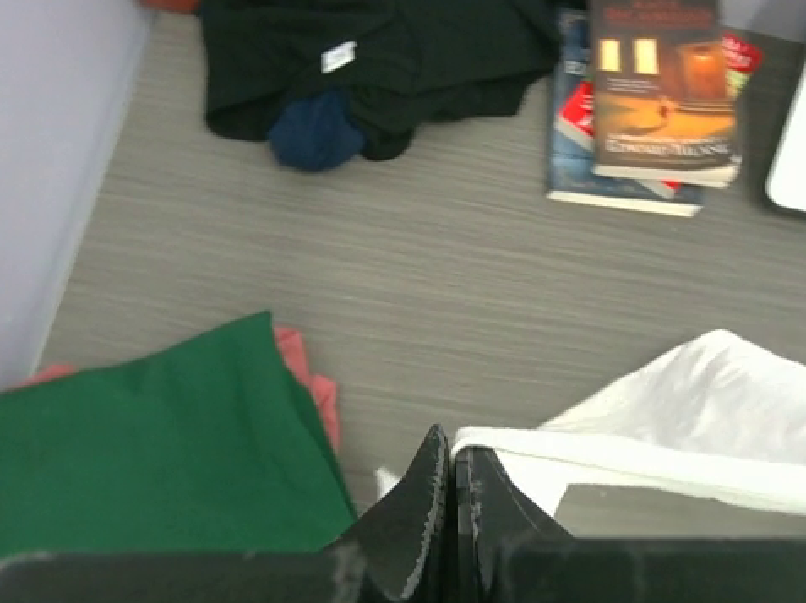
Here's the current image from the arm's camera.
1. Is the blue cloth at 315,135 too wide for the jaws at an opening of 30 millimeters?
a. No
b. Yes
b
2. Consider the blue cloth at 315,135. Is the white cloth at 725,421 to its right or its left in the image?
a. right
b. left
a
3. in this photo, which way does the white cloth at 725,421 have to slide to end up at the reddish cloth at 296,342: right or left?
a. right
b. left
b
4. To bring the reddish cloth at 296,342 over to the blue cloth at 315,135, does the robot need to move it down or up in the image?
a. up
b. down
a
